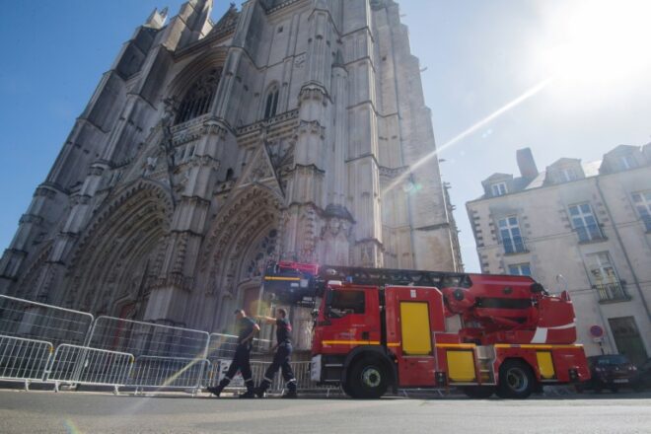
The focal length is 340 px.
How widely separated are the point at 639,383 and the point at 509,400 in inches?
355

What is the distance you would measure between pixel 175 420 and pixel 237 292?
39.0 feet

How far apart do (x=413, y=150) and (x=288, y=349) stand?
50.6 ft

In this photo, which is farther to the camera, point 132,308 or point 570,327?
point 132,308

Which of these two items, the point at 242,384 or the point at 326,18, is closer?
the point at 242,384

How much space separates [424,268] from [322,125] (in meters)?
7.39

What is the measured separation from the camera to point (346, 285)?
21.8 ft

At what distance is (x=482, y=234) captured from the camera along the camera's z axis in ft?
61.1

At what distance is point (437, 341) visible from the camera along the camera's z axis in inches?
246

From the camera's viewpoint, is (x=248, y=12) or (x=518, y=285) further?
(x=248, y=12)

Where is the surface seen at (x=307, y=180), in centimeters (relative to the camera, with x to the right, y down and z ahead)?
(-67, -135, 1230)

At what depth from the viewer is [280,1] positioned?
24.5 meters

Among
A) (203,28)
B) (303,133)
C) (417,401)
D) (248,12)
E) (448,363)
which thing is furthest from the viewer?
(203,28)

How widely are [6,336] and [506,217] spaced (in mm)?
20290

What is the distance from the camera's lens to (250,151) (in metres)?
16.9

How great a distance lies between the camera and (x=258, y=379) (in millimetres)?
9289

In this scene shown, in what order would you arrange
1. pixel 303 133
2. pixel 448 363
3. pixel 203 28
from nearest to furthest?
pixel 448 363
pixel 303 133
pixel 203 28

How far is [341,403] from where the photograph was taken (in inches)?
162

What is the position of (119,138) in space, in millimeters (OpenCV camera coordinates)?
(-12484, -4760, 20453)

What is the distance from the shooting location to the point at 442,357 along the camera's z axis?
6141mm

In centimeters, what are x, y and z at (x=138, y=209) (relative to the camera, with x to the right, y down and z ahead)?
(-947, -37, 1708)

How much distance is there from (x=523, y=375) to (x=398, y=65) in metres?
20.7

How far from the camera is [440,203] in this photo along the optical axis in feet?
52.5
